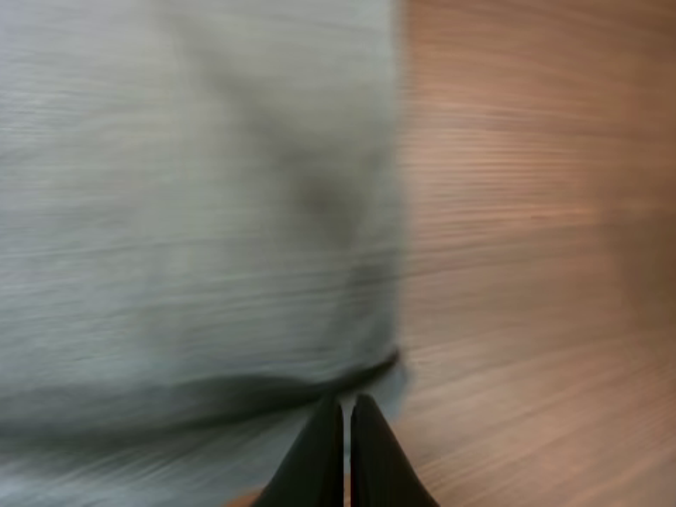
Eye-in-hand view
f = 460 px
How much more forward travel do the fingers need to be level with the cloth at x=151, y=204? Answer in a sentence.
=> Projected onto the approach axis, the distance from the fingertips to the cloth at x=151, y=204 comes to 67 mm.
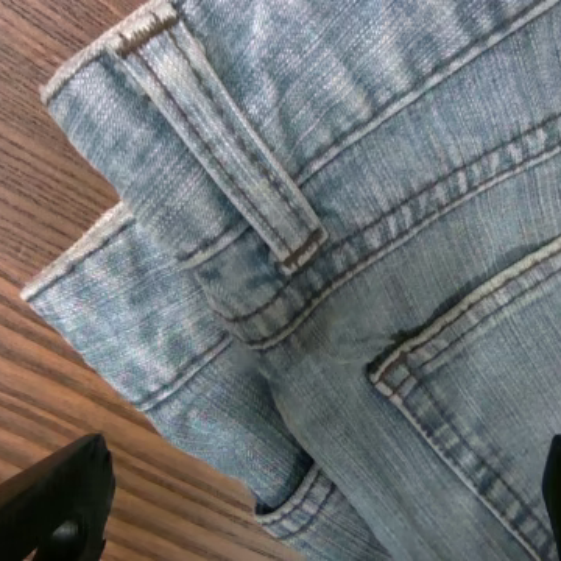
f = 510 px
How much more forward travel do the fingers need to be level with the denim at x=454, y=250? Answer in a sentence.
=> Projected onto the approach axis, the distance from the fingertips to the denim at x=454, y=250 comes to 40 mm.
